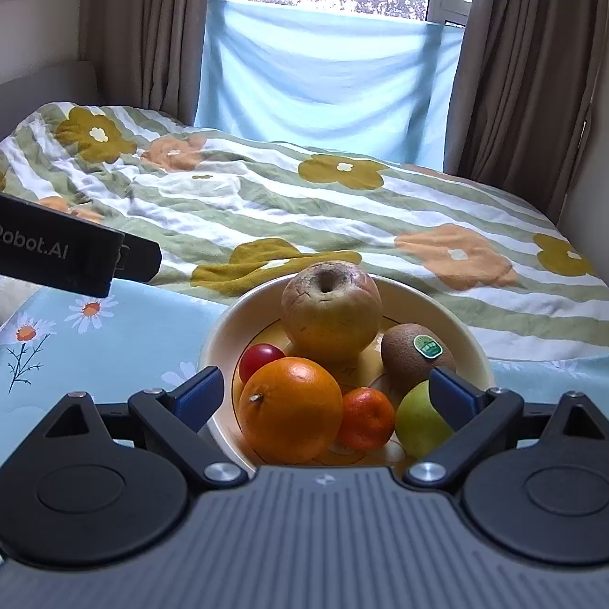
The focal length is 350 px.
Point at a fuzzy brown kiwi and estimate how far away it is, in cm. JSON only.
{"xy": [415, 356], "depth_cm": 22.5}
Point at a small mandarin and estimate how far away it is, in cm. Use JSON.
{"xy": [365, 418], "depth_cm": 19.2}
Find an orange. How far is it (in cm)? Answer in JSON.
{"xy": [290, 409], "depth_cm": 16.9}
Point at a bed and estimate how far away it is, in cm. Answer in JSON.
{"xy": [272, 197], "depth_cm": 87.5}
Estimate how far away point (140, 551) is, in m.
0.035
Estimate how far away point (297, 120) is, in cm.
141.0
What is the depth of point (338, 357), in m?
0.233
